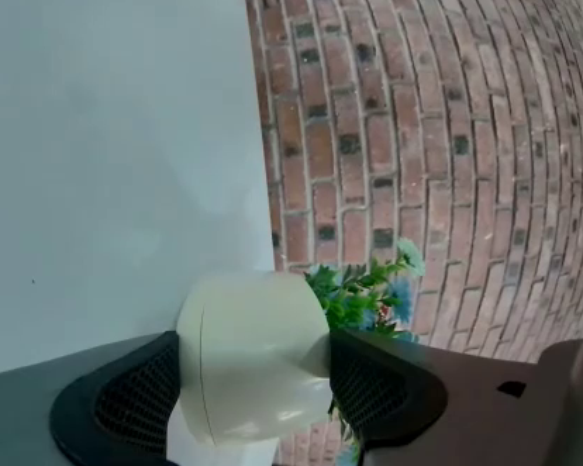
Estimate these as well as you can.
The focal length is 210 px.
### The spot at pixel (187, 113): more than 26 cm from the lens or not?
No

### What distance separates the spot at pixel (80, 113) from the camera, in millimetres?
The spot at pixel (80, 113) has a depth from the camera of 67 mm.

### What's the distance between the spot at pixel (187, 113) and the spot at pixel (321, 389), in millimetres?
The actual distance between the spot at pixel (187, 113) and the spot at pixel (321, 389) is close to 224 mm.

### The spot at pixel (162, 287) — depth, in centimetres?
The spot at pixel (162, 287) appears at a camera distance of 13.3 cm.

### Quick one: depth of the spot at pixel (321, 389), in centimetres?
The distance between the lens and the spot at pixel (321, 389) is 8.3 cm.

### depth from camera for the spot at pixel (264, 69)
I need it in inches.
The camera is separated from the spot at pixel (264, 69) by 14.9 in.

